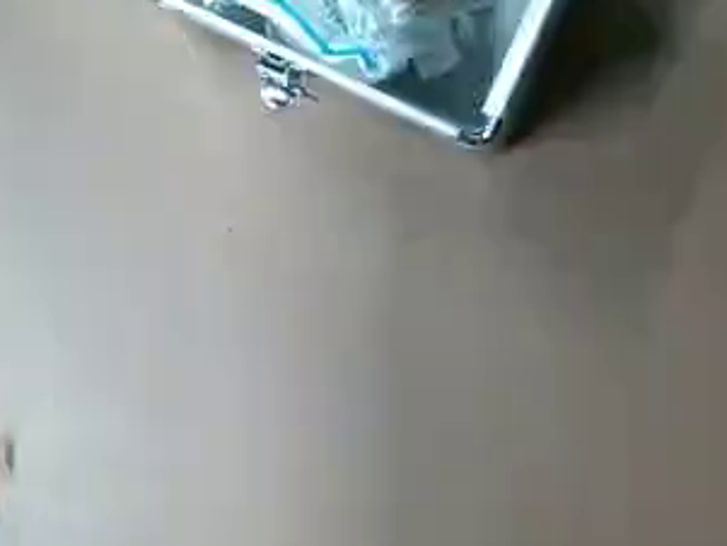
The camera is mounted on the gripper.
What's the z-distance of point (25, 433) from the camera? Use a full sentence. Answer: The distance from the camera to point (25, 433) is 70.3 cm.
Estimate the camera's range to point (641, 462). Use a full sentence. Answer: The camera is separated from point (641, 462) by 61.6 cm.
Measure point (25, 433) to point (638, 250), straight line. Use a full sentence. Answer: Measured point to point, point (25, 433) and point (638, 250) are 45.1 cm apart.
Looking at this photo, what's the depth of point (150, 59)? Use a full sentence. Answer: The camera is separated from point (150, 59) by 66.7 cm.
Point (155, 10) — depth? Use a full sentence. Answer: The photo places point (155, 10) at a depth of 66.4 cm.
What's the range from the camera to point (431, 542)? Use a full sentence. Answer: Point (431, 542) appears at a camera distance of 64.9 cm.
